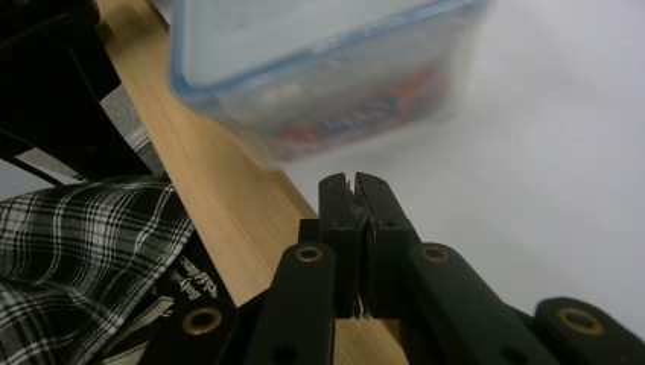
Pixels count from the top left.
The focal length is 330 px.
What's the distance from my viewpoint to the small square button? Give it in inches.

no small square button in this image

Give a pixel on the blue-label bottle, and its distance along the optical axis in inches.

not in the image

